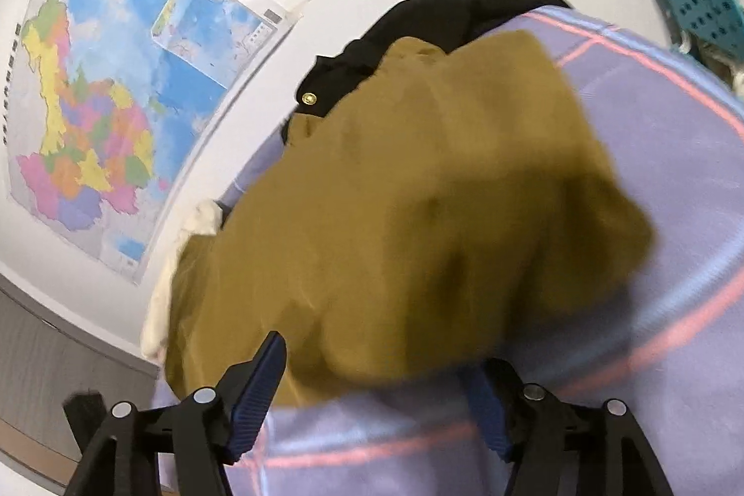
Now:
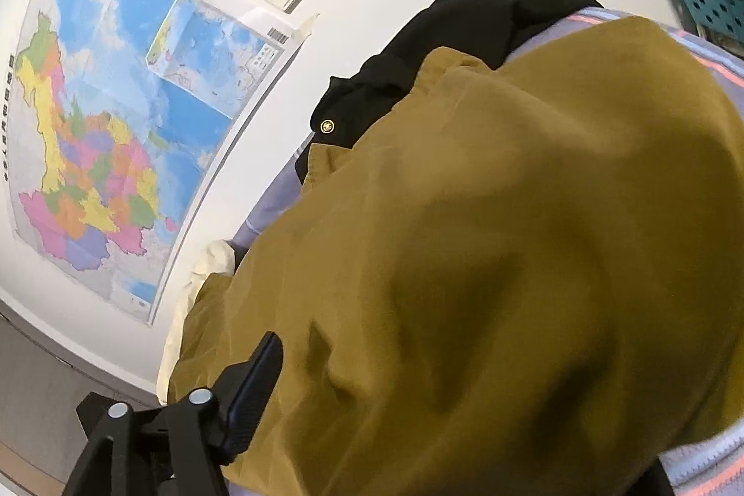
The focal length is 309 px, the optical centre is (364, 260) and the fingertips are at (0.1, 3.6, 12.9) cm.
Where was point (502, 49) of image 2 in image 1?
[459, 38]
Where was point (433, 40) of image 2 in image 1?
[401, 30]
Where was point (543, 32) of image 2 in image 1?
[498, 27]
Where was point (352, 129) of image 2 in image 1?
[329, 102]
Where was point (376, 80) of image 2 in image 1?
[353, 60]
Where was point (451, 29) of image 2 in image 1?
[417, 21]
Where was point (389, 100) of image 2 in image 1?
[361, 77]
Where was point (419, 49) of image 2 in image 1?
[390, 36]
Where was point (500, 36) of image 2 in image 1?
[457, 28]
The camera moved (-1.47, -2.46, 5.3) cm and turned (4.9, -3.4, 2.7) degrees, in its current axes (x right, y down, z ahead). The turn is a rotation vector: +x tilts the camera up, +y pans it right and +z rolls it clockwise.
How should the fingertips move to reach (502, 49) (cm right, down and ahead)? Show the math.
Same point in image 1: (459, 38)
Lens distortion: too large to triangulate
Depth: about 18.7 cm
Right of the camera: about 11.2 cm
Down from the camera: about -17.0 cm
Offset = (right, down, depth) - fingertips = (11.2, -17.0, 18.7) - (0.1, 3.6, 12.9) = (11.1, -20.6, 5.8) cm
Is that point where the fingertips would close? no
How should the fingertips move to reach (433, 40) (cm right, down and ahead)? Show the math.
Same point in image 1: (401, 30)
Lens distortion: too large to triangulate
Depth: about 22.2 cm
Right of the camera: about 6.2 cm
Down from the camera: about -19.9 cm
Offset = (right, down, depth) - fingertips = (6.2, -19.9, 22.2) - (0.1, 3.6, 12.9) = (6.1, -23.5, 9.3) cm
Is that point where the fingertips would close? no
